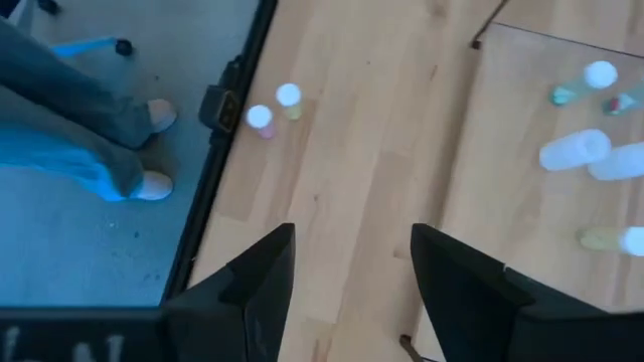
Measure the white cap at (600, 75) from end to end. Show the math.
Physical size ~ 3.1 cm
Endpoints: (585, 75), (617, 75)
Size in pixels = 617 - 585 = 32 px
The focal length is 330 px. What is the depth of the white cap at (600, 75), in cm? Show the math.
Distance from the camera = focal length * physical size / size in pixels = 330 * 3.1 / 32 = 32.0 cm
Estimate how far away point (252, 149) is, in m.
0.44
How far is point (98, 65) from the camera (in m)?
1.35
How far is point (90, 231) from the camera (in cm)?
125.0
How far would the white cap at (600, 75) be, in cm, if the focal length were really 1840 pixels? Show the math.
Distance from the camera = focal length * physical size / size in pixels = 1840 * 3.1 / 32 = 178.2 cm
